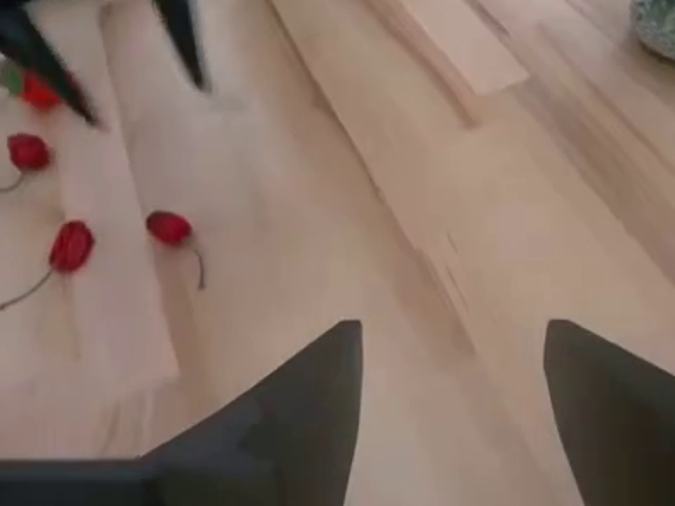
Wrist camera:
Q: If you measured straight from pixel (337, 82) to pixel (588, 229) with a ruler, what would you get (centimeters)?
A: 20.7 centimeters
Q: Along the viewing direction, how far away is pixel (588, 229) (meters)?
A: 0.299 meters
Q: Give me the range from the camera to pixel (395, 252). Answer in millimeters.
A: 314 millimeters
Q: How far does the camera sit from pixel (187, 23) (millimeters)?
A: 285 millimeters
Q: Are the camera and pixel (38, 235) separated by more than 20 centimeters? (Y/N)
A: Y
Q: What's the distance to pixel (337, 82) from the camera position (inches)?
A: 15.8 inches
